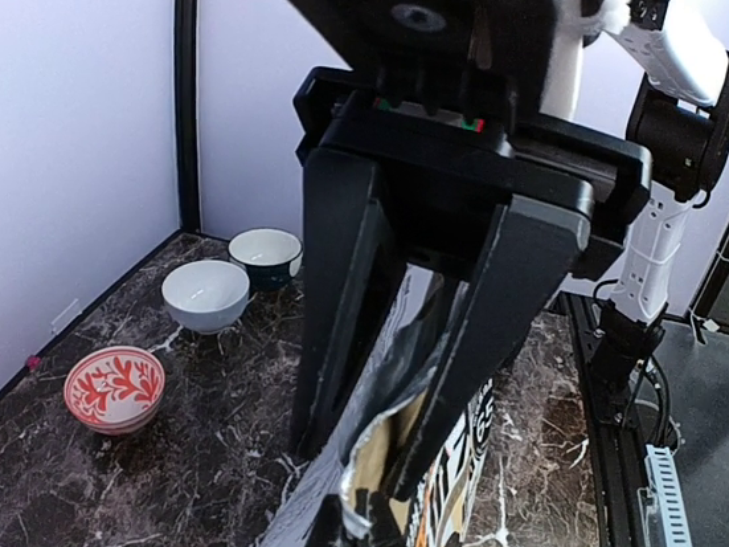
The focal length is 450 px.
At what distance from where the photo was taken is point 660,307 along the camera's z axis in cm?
46.5

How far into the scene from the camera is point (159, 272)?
0.69m

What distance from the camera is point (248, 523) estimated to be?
0.37 m

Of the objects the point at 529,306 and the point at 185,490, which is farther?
the point at 185,490

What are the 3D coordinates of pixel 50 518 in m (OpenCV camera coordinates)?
(-0.301, 0.240, 0.322)

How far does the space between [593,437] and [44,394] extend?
686 mm

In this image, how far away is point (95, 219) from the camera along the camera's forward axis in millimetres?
607

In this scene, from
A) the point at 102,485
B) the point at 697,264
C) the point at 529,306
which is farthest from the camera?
the point at 697,264

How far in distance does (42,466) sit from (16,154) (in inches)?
14.41

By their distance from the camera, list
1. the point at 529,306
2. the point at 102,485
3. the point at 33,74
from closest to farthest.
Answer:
the point at 529,306
the point at 102,485
the point at 33,74

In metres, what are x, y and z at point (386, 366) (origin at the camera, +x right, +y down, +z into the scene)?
(0.006, 0.023, 0.112)

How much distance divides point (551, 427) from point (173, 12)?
2.827 ft

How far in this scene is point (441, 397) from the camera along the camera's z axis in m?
0.10

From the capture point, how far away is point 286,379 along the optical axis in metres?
0.54

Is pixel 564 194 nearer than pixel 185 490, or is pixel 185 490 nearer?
pixel 564 194

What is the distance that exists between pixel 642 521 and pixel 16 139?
0.85m

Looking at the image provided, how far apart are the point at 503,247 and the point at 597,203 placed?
0.04 meters

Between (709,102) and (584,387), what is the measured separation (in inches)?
16.59

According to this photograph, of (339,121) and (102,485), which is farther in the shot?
(102,485)

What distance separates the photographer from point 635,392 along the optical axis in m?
0.51

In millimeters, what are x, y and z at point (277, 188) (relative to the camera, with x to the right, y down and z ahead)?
(-158, -153, 804)

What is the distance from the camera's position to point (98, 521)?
33.7 centimetres

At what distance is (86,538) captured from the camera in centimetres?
31.8
